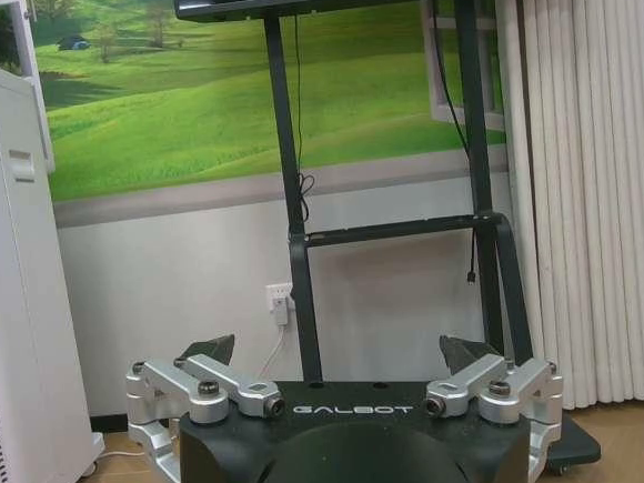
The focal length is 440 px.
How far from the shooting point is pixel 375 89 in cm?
128.3

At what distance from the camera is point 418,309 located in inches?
53.01

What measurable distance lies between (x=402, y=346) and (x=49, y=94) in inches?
52.52

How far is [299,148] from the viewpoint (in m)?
1.31

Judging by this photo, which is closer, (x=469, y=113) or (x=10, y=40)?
(x=469, y=113)

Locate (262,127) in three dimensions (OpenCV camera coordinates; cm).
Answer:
(-17.9, -34.4, 130.2)

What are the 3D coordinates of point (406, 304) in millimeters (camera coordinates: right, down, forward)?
(261, 196, 1346)

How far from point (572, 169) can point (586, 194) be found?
7.9 centimetres

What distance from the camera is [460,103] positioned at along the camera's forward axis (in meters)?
1.28

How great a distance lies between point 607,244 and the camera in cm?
116.0

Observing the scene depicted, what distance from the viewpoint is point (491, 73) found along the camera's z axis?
1254mm

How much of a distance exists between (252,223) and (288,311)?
29.0 centimetres

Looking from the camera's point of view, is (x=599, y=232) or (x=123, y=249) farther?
(x=123, y=249)

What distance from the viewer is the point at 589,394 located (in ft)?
3.91

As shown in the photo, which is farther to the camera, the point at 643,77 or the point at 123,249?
the point at 123,249

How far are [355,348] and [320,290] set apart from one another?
0.706 feet

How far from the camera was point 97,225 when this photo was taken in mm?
1344

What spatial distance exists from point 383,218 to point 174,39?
821 millimetres

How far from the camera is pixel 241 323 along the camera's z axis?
136.6 centimetres

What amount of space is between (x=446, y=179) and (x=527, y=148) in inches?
9.30

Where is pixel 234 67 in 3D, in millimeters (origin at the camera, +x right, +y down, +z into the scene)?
(-260, -519, 1287)
